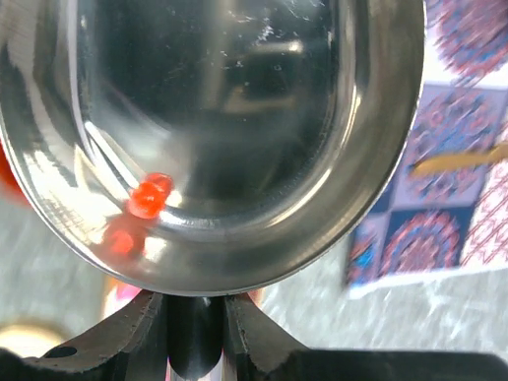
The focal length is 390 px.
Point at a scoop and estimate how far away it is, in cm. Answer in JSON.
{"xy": [274, 107], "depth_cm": 12.4}
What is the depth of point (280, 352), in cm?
7.5
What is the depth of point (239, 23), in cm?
12.2
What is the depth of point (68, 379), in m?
0.045
